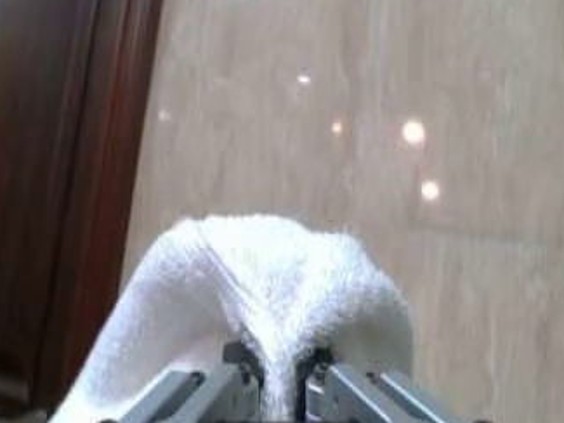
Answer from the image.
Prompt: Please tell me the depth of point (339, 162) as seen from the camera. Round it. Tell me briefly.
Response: Point (339, 162) sits about 57 centimeters away.

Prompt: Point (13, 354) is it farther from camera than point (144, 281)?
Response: yes

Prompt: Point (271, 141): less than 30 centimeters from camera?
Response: no

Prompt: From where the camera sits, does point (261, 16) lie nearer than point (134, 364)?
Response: no

